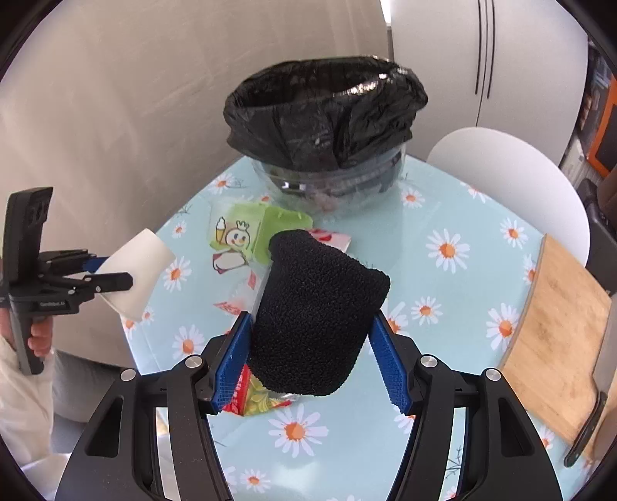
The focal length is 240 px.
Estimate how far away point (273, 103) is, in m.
0.341
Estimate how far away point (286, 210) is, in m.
0.326
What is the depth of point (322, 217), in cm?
33.1
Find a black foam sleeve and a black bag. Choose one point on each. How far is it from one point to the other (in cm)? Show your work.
Black foam sleeve: at (317, 308), depth ≈ 10.1 cm
Black bag: at (324, 111), depth ≈ 17.9 cm
Offset in the image plane ≈ 14.9 cm
Depth offset = 17.9 - 10.1 = 7.8 cm
Total distance = √(offset in the image plane² + depth offset²) = √(14.9² + 7.8²) = 16.8 cm
